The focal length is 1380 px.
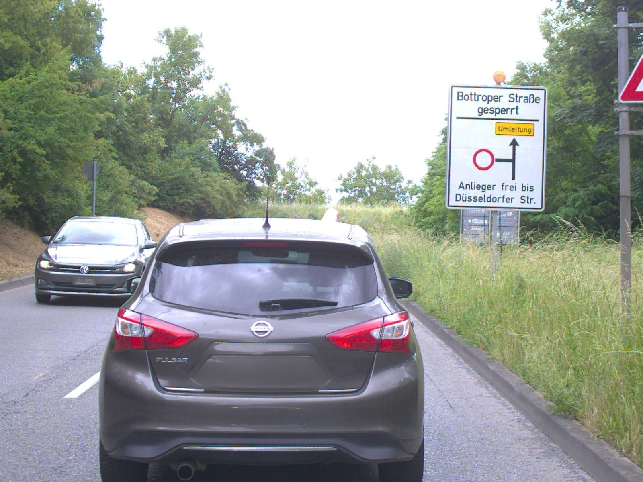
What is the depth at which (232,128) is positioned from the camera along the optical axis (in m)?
79.9

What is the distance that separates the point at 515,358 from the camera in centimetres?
1313

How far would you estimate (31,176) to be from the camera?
33.8 metres

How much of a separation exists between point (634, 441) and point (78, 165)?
3155 cm

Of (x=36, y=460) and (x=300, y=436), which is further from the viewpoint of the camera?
(x=36, y=460)

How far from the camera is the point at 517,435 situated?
393 inches

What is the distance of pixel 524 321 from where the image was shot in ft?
44.0

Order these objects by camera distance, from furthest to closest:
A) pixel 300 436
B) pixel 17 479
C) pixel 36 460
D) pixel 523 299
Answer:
1. pixel 523 299
2. pixel 36 460
3. pixel 17 479
4. pixel 300 436

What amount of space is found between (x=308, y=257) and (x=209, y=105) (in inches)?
2719

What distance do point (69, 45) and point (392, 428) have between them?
31013 mm

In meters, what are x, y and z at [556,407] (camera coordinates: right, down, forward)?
(1.67, 1.17, 9.76)

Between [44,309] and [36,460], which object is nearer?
[36,460]

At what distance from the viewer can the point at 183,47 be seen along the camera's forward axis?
3098 inches

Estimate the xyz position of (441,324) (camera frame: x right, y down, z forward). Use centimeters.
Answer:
(171, 118, 1965)

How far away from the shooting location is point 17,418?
1052 centimetres

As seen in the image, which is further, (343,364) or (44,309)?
(44,309)

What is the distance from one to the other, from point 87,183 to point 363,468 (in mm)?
32267

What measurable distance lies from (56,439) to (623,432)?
3812mm

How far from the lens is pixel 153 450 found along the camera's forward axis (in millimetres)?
6856

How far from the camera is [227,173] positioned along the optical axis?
7344 cm

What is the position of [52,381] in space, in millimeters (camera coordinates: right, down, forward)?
(-2461, 1277, 12624)

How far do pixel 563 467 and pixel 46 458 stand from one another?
3243 mm

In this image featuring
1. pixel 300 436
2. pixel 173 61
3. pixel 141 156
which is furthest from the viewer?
pixel 173 61
